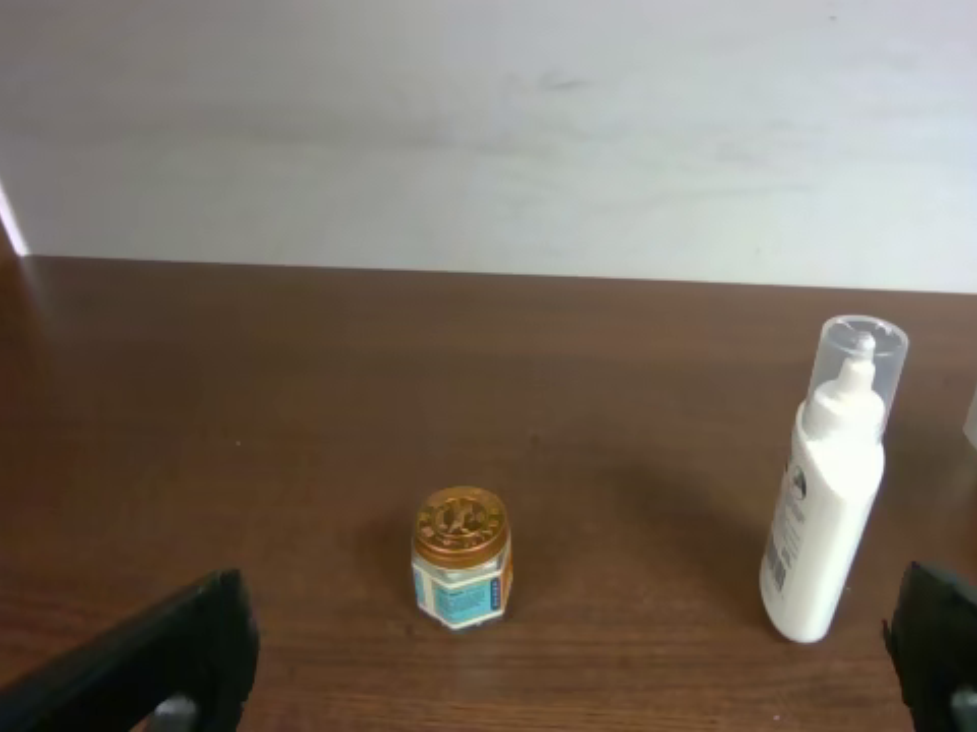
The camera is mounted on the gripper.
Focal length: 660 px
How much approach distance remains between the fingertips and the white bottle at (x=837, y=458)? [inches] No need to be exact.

5 in.

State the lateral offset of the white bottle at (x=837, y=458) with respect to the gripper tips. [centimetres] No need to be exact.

9 cm right.

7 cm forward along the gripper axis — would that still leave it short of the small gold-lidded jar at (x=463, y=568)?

Yes.

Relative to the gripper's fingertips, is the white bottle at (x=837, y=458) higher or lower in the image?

Higher.

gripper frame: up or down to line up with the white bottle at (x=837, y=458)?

Down.

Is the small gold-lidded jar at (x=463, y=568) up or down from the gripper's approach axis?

Down.

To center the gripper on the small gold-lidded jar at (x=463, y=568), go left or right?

Left.

